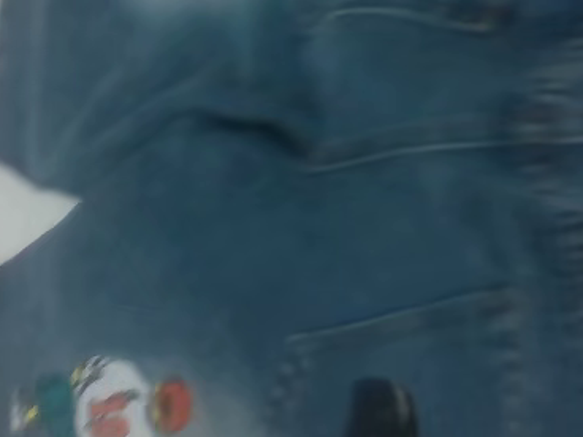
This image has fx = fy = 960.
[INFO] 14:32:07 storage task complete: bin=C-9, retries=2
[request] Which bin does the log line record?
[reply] C-9
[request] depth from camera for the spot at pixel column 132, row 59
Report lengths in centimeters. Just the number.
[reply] 48.0
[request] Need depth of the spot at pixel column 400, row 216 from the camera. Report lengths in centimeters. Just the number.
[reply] 36.5
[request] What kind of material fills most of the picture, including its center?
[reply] Blue denim fabric
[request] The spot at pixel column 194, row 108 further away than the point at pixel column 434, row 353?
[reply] yes
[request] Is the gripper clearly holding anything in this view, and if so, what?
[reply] No, nothing is clearly held
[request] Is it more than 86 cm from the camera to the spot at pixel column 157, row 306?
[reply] no
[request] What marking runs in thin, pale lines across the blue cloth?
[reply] Light stitching along the seams
